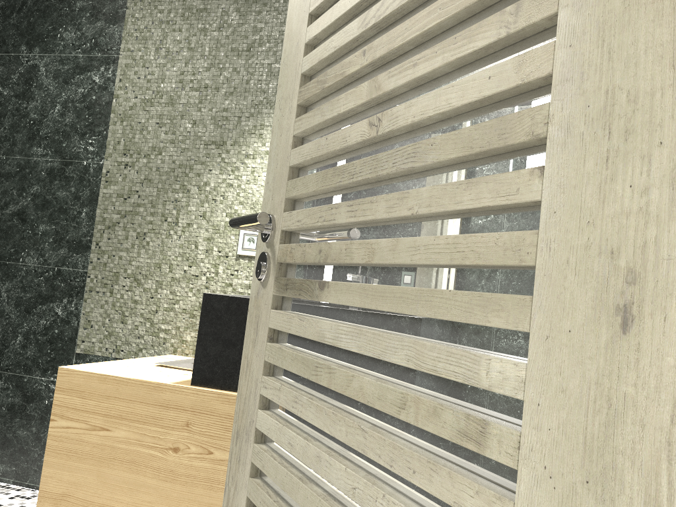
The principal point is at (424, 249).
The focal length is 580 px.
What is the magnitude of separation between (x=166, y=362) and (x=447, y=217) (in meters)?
2.06

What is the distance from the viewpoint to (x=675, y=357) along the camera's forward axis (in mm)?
435

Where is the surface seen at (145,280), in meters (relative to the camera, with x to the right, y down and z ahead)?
(-1.35, 0.15, 2.78)

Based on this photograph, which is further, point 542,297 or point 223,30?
point 223,30

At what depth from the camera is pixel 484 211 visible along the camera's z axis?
0.68 meters

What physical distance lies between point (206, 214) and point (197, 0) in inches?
43.0

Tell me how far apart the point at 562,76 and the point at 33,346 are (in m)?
3.18

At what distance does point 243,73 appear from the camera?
2796 mm

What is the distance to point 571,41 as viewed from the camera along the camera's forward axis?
1.87ft

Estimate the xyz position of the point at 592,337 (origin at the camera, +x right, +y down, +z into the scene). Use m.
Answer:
(0.15, 0.08, 0.50)

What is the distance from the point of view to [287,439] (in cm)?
100

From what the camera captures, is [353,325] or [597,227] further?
[353,325]

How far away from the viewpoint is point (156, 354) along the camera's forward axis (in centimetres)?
273

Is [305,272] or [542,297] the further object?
[305,272]

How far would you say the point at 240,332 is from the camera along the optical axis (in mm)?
1984

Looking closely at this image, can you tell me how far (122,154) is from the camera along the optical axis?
9.49 feet

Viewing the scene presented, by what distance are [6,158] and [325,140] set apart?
9.39 ft

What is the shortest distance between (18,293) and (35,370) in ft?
1.33

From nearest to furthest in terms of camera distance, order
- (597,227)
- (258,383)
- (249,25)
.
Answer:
(597,227), (258,383), (249,25)

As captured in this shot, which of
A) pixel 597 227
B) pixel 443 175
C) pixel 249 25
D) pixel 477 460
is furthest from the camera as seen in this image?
pixel 249 25

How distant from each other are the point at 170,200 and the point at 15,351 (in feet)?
3.67

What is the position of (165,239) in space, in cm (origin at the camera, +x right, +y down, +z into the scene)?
(-125, -5, 279)

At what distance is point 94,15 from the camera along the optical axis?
3025 mm
